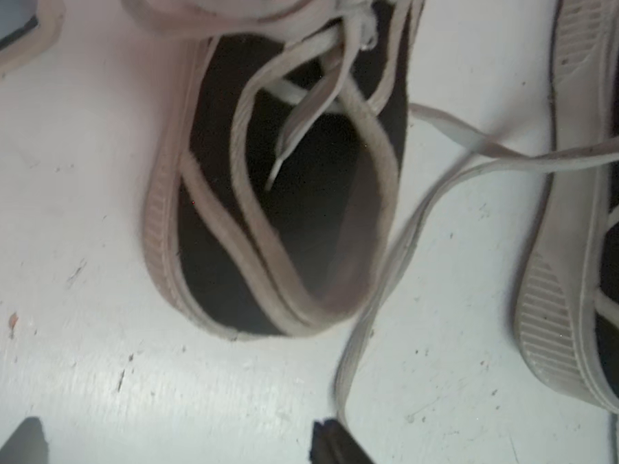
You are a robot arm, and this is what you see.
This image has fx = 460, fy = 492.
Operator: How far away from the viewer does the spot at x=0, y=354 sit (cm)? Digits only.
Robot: 17.9
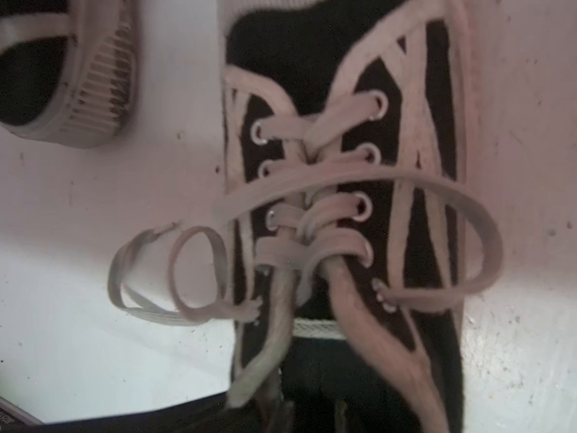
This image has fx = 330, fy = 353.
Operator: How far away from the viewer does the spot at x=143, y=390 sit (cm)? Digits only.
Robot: 25.2
